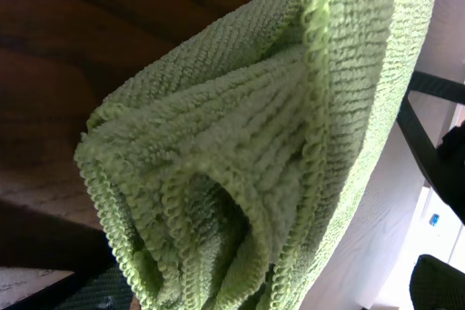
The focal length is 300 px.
the green cloth seen at (227,154) offset from gripper (L/R) (cm; use signs: + is right) ... -0.6
tool-frame up/down offset to the green cloth seen at (227,154) (cm; positive means up) ... 5.1
